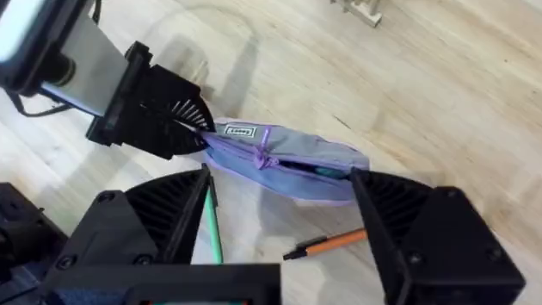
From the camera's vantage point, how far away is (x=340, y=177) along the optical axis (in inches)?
14.55

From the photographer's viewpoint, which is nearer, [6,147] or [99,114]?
[99,114]

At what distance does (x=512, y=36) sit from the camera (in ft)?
1.346

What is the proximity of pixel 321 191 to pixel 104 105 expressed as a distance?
24.8cm

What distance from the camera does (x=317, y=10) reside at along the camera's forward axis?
45.0 centimetres

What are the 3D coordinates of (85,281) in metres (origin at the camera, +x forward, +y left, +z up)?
(0.101, 0.059, -0.041)

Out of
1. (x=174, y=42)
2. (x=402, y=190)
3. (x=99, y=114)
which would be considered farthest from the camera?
(x=174, y=42)

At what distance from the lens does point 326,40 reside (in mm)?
445

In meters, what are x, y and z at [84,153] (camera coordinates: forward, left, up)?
(0.484, 0.284, -0.002)

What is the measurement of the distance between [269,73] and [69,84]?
11.02 inches

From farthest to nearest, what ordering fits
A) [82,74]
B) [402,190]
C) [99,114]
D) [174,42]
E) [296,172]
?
1. [174,42]
2. [296,172]
3. [99,114]
4. [82,74]
5. [402,190]

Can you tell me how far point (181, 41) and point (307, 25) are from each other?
0.189 m

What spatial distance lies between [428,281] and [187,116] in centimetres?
30.0

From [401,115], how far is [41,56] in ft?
1.281

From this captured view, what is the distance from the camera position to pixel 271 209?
437 millimetres

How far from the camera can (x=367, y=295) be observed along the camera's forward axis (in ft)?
1.348

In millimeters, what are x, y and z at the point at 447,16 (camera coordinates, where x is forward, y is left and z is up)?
(424, -242, 186)

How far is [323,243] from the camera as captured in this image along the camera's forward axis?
1.366ft

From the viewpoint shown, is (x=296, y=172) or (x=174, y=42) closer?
(x=296, y=172)

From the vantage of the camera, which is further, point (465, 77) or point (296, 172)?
point (465, 77)

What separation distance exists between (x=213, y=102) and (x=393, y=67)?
0.258 m

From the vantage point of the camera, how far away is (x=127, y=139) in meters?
0.302

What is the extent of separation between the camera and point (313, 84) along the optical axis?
0.442m
